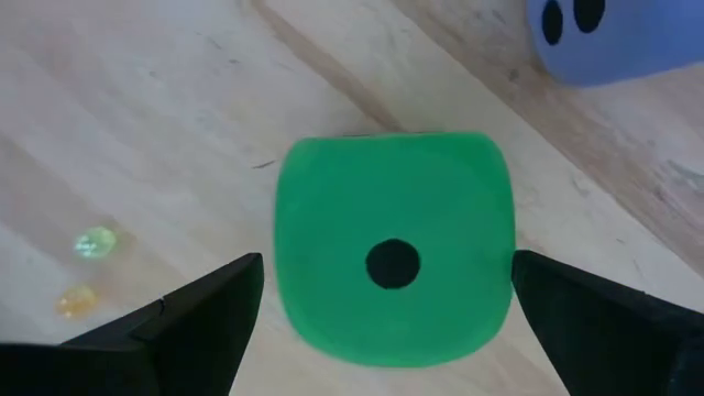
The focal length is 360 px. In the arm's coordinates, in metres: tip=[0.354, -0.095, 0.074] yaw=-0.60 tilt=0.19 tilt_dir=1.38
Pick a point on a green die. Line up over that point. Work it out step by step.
Green die: at (393, 259)
Going straight down, the gripper lands at: (387, 260)
Offset right in the image ≈ 0.001 m
Offset up in the image ≈ 0.000 m
Image right, in the arm's axes = (cos(yaw), sin(yaw)) = (cos(-0.60), sin(-0.60)) = (0.825, -0.565)
Image up, in the arm's axes = (-sin(yaw), cos(yaw)) = (0.565, 0.825)
Move = offset right × image right + offset up × image up = 0.001 × (0.825, -0.565) + 0.000 × (0.565, 0.825) = (0.001, -0.001) m
New position = tip + move = (0.354, -0.095) + (0.001, -0.001) = (0.355, -0.096) m
Distance to move = √(0.001² + (-0.001)²) = 0.001 m
Lined up already (within 0.02 m)? 0.001 < 0.02, so yes
